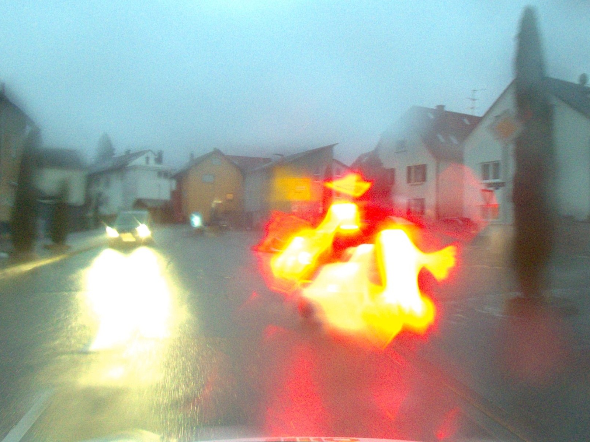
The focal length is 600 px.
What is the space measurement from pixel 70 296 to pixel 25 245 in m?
9.48

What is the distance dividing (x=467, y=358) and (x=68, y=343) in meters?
4.61

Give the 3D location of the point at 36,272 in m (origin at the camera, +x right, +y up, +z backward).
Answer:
(-8.57, -1.62, -19.57)

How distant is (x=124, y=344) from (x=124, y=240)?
19.2m

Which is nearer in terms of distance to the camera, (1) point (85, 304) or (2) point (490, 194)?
(1) point (85, 304)

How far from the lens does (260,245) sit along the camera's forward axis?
96.5 feet

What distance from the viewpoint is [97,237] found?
2567 cm

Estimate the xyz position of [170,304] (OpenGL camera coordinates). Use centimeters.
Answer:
(-213, -135, -1014)

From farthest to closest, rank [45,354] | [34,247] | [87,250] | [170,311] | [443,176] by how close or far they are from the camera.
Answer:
[443,176], [87,250], [34,247], [170,311], [45,354]

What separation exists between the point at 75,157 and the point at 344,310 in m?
51.4

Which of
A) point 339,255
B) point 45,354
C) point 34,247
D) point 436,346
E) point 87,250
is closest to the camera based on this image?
point 45,354

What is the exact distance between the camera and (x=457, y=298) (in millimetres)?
11236

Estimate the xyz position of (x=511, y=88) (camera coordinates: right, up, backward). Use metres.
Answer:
(14.69, 8.56, -40.68)

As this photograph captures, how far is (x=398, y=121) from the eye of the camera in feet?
170

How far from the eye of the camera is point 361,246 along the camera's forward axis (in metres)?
8.34

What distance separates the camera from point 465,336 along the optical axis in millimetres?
7586

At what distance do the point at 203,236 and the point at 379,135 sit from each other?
21594 millimetres

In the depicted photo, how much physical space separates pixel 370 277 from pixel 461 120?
9.74ft

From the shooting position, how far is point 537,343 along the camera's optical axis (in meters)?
7.06

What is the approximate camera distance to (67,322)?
8320 mm

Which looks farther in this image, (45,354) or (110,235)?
(110,235)

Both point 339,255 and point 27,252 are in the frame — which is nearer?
point 339,255

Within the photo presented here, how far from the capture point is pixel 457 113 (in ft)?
30.9
